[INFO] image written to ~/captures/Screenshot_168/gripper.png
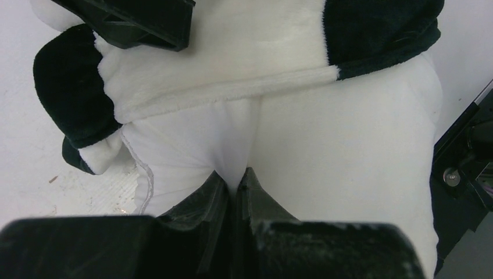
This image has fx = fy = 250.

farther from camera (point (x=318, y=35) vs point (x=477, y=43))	Point (x=477, y=43).
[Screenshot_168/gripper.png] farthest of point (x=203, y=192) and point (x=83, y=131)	Point (x=83, y=131).
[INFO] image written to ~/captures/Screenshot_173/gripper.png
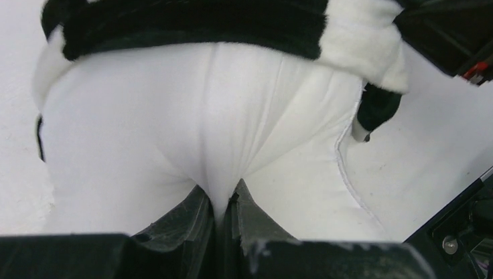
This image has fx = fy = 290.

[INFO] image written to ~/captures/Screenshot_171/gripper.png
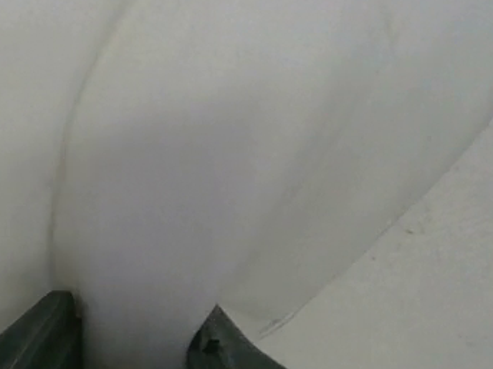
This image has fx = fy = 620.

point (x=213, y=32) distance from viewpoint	31.7 cm.
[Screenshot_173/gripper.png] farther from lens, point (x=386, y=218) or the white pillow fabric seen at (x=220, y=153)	Point (x=386, y=218).
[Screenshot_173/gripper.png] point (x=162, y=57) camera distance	23.8 cm.
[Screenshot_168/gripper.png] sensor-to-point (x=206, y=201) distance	9.1 cm.
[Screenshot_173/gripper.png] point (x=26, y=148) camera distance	34.3 cm.
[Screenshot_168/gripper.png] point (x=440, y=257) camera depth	38.3 cm.
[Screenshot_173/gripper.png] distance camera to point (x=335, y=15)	25.3 cm.
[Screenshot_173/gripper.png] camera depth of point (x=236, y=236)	7.5 cm.
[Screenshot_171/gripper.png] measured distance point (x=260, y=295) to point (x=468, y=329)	12.2 cm.
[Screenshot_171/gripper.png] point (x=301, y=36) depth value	32.3 cm.
